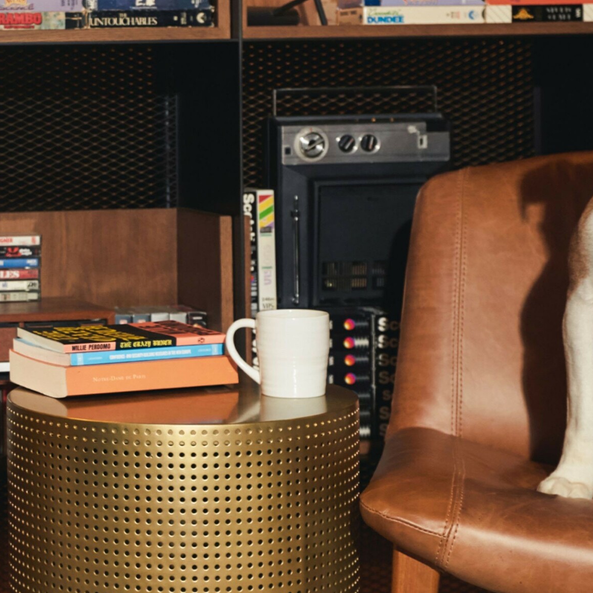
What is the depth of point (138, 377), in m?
2.24
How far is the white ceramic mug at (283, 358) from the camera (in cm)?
217.0
